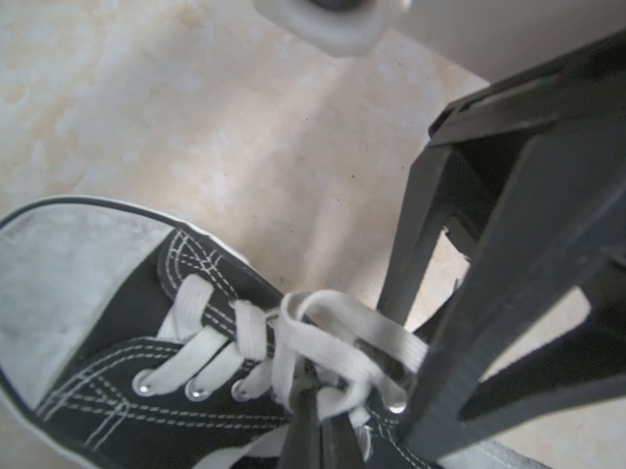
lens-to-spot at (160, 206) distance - 5.4 in
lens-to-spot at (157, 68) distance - 6.4 in
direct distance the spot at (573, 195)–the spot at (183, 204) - 5.8 in
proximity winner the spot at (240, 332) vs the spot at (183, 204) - the spot at (240, 332)
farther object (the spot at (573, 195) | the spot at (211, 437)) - the spot at (211, 437)
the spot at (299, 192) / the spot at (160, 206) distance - 2.9 in
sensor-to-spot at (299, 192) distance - 6.2 in
